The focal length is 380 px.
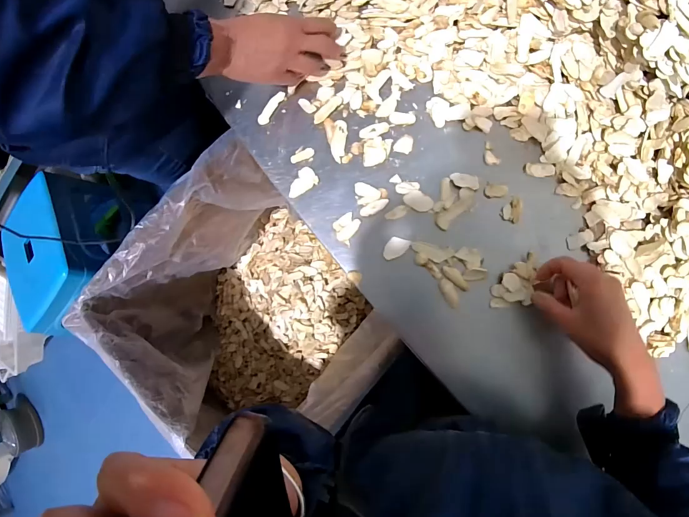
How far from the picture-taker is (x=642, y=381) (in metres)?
0.245

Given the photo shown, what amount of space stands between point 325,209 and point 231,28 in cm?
22.8

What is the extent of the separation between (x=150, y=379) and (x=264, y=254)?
419 mm

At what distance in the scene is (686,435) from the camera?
0.335m

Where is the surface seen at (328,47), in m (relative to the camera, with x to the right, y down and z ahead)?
(-0.032, -0.260, 0.424)

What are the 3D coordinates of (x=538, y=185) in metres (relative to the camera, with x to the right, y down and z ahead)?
(0.221, -0.088, 0.398)

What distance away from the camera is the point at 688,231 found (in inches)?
11.40

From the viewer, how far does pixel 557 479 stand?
0.203 meters

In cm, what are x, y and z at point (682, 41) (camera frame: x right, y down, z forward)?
(29.7, -22.0, 20.8)

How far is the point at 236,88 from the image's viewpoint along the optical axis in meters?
0.456

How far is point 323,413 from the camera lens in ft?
1.674

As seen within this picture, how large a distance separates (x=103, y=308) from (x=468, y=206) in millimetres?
678

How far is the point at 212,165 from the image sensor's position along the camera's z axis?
0.601 metres

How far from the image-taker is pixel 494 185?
40.5cm

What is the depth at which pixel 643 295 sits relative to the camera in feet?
1.092
